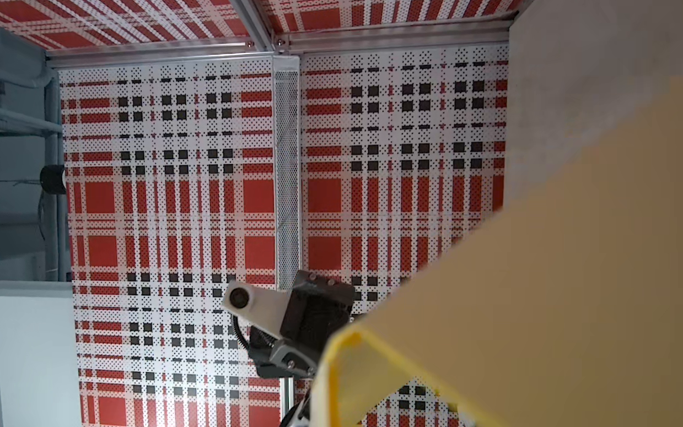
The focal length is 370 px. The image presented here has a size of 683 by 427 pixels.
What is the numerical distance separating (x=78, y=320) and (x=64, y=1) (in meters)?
0.627

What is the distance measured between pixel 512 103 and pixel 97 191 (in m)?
0.866

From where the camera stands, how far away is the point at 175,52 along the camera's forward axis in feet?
2.542

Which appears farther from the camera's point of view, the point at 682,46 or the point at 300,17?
the point at 300,17

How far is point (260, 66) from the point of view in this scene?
78.8 cm

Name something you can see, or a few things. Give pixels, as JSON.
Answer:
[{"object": "sheet", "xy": [629, 318]}]

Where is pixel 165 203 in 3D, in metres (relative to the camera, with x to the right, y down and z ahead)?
(-0.396, -0.021, 0.800)

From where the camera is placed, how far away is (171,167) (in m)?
0.799

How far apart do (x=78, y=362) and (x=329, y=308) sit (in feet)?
2.564

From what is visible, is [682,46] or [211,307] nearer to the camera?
[682,46]

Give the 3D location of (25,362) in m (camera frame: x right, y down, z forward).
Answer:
(-0.807, 0.357, 0.850)

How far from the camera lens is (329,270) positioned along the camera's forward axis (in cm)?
79.0

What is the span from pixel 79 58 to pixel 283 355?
0.806 metres

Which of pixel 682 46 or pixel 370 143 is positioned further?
pixel 370 143

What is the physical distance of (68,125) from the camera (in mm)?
803

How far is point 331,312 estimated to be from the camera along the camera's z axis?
39.6 centimetres

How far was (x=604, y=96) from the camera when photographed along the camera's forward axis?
44.0 centimetres

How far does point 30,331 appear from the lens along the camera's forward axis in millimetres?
848
